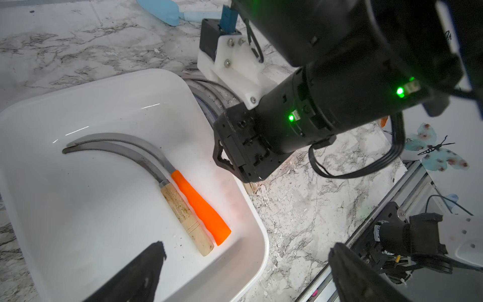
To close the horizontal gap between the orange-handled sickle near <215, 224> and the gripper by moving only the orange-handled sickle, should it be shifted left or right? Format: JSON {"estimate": "right"}
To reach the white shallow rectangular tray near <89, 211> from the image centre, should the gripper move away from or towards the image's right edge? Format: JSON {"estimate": "away from"}
